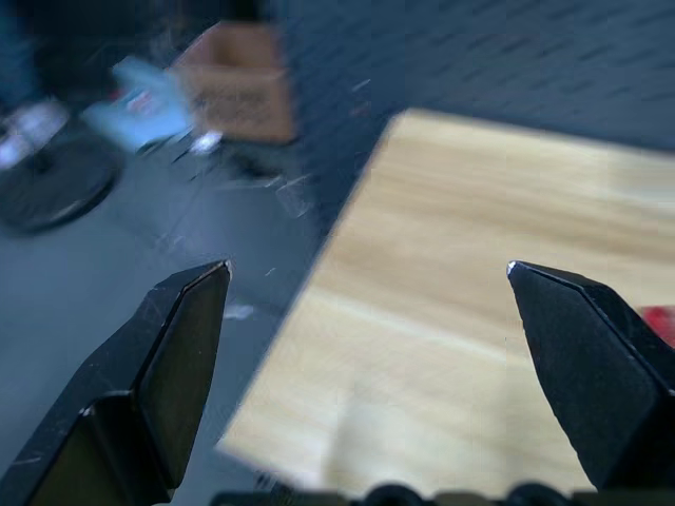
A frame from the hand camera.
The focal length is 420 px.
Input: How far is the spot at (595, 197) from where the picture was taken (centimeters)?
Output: approx. 30.4 cm
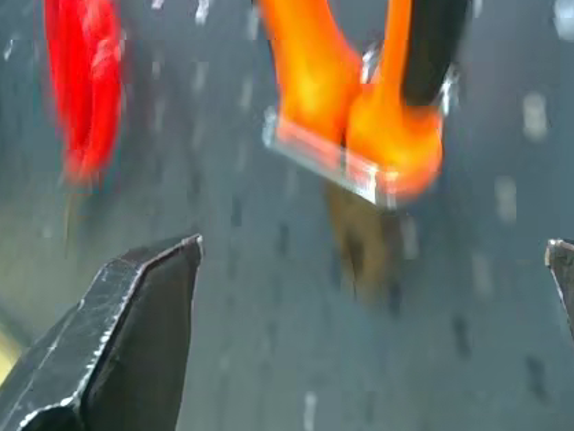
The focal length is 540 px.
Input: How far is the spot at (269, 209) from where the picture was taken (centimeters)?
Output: approx. 21.6 cm
